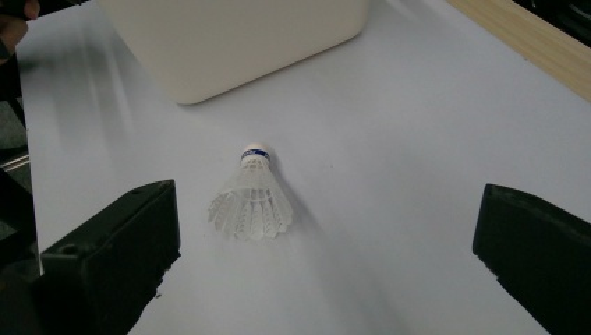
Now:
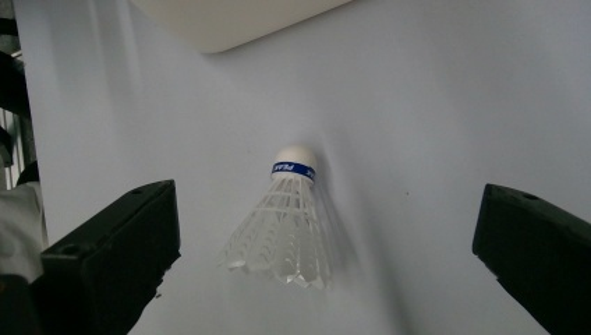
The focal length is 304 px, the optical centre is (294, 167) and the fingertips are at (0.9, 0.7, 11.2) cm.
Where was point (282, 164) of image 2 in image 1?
[248, 151]
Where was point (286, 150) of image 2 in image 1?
[249, 146]
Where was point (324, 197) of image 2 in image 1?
[279, 176]
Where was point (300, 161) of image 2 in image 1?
[260, 148]
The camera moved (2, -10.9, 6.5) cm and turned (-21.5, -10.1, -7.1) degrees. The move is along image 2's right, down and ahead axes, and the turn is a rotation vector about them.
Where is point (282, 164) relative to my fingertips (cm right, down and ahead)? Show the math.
Same point in image 1: (248, 151)
Lens distortion: small
With the camera's turn undone = (248, 151) rotated by (21.5, 10.1, 7.1) degrees = (311, 26)
Parallax in y = 26 − 164 = -138 px
Pixels from centre = 26 − 167 = -141 px
Depth = (focal length × move down − pixels from centre × move ahead) ÷ parallax = (304 × (-10.9) − (-141) × 6.5) ÷ (-138) = (-3313.6 − (-916.5)) ÷ (-138) = -2397.1 ÷ (-138) = 17.4 cm
Right of the camera = (x − centre x) × depth ÷ focal length = (282 − 294) × 17.4 ÷ 304 = -0.7 cm
Down from the camera = (y − centre y) × depth ÷ focal length = (164 − 167) × 17.4 ÷ 304 = -0.2 cm
Offset = (right, down, depth) − fingertips = (-0.7, -0.2, 17.4) − (0.9, 0.7, 11.2) = (-1.6, -0.9, 6.2) cm
Between the fingers? no
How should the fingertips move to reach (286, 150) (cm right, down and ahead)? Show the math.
Same point in image 1: (249, 146)
Lens distortion: small
With the camera's turn undone = (249, 146) rotated by (21.5, 10.1, 7.1) degrees = (312, 20)
Parallax in y = 20 − 150 = -130 px
Pixels from centre = 20 − 167 = -147 px
Depth = (focal length × move down − pixels from centre × move ahead) ÷ parallax = (304 × (-10.9) − (-147) × 6.5) ÷ (-130) = (-3313.6 − (-955.5)) ÷ (-130) = -2358.1 ÷ (-130) = 18.1 cm
Right of the camera = (x − centre x) × depth ÷ focal length = (286 − 294) × 18.1 ÷ 304 = -0.5 cm
Down from the camera = (y − centre y) × depth ÷ focal length = (150 − 167) × 18.1 ÷ 304 = -1.0 cm
Offset = (right, down, depth) − fingertips = (-0.5, -1.0, 18.1) − (0.9, 0.7, 11.2) = (-1.4, -1.7, 6.9) cm
Between the fingers? no
